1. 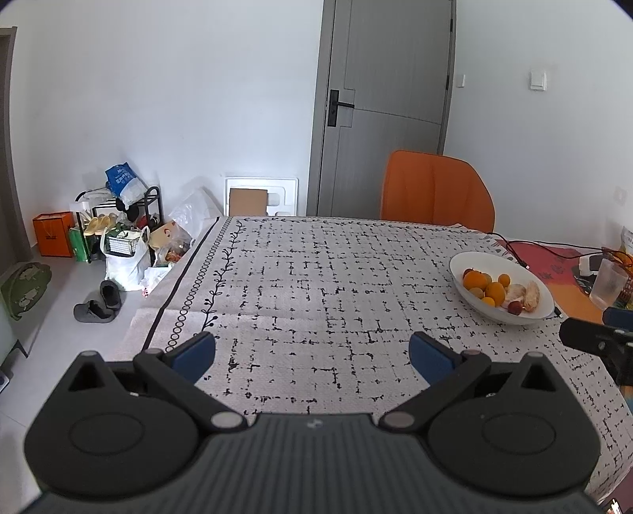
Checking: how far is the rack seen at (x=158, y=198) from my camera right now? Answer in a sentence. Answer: The rack seen at (x=158, y=198) sits about 174 centimeters away.
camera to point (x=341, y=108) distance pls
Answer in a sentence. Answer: It's 160 centimeters away.
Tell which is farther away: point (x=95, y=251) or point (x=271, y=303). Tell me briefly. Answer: Farther: point (x=95, y=251)
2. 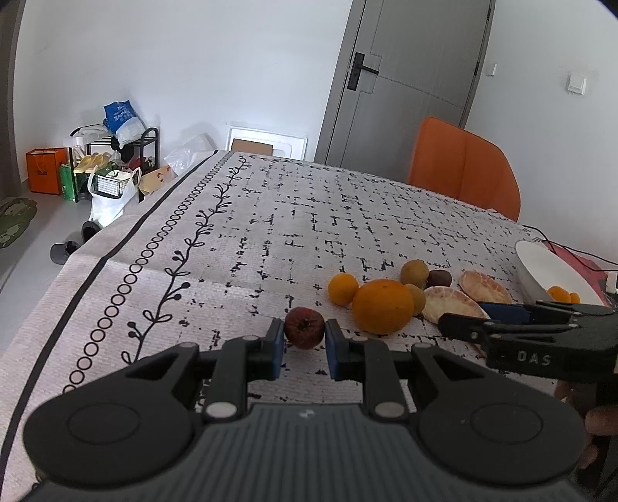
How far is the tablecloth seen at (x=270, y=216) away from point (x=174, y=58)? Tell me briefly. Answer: About 166 centimeters.
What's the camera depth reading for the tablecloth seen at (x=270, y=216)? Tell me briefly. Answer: Approximately 30 centimeters.
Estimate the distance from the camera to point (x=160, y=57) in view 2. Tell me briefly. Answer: About 124 centimeters.
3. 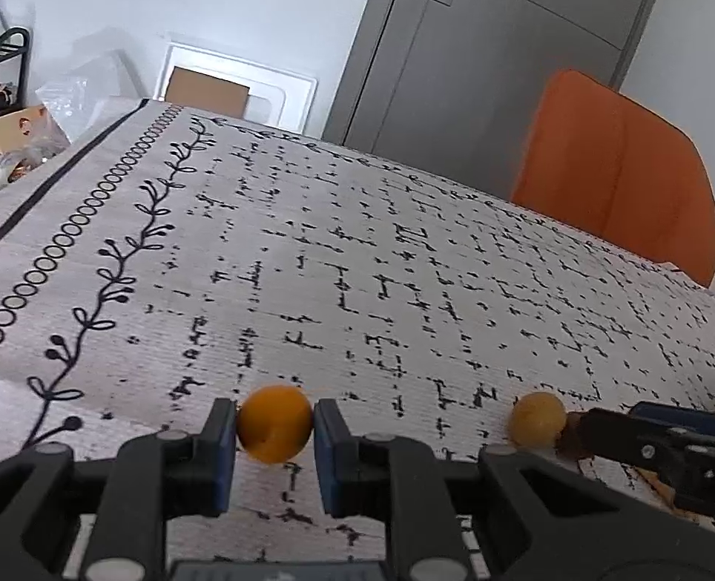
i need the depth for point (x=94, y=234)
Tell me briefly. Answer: Approximately 25 centimeters.
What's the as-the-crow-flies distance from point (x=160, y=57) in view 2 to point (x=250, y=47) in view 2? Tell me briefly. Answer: approx 56 centimeters
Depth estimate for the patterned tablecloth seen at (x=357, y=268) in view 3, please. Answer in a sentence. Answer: It's 31 centimeters away.
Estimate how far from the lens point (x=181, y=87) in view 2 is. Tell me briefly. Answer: Roughly 137 centimeters from the viewpoint.
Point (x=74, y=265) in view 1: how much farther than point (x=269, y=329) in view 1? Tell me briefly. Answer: Just about 132 centimeters.
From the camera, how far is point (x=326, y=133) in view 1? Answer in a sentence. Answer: It's 167 centimeters away.
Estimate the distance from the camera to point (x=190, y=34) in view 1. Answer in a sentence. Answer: Point (x=190, y=34) in view 1 sits about 127 centimeters away.
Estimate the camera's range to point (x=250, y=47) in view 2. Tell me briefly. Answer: About 127 centimeters from the camera.
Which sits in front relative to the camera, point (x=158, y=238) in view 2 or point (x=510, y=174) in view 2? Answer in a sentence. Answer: That would be point (x=158, y=238) in view 2.
